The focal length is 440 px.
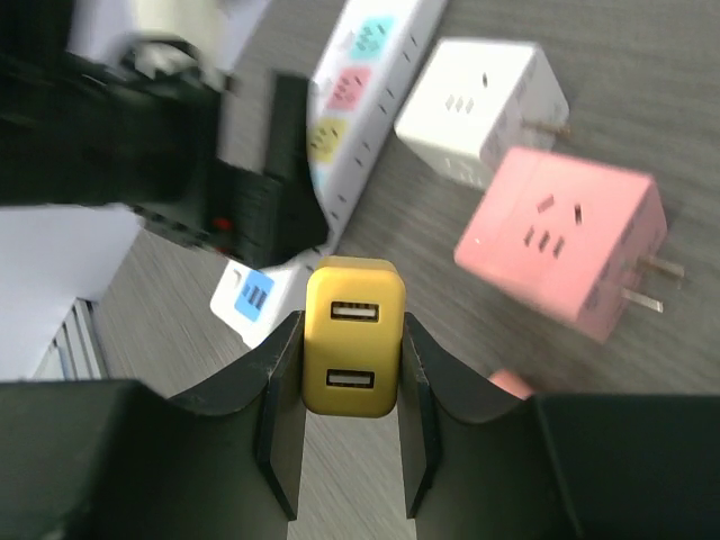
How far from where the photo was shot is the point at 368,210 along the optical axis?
318 millimetres

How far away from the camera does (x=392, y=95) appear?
0.322 m

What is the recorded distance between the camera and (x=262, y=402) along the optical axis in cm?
8.1

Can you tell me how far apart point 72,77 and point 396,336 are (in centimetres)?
15.1

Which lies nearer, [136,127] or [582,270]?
[582,270]

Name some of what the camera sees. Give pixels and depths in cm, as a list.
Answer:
- pink cube adapter [563,241]: 16.6 cm
- yellow USB plug [352,336]: 11.3 cm

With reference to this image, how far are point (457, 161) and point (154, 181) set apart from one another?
0.150 metres

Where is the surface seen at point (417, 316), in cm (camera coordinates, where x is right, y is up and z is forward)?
(3.4, -2.9, 26.8)

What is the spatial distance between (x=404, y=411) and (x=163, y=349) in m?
0.387

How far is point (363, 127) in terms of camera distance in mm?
315

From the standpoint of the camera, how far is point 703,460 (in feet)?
0.101

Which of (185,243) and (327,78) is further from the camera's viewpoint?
(327,78)

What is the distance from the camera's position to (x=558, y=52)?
0.849 feet

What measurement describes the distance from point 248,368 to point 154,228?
0.640 ft

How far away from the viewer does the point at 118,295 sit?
54.0 centimetres

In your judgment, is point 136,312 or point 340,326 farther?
point 136,312

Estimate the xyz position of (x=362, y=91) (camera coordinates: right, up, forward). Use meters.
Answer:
(0.001, 0.128, 0.316)

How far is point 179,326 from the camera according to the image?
433mm
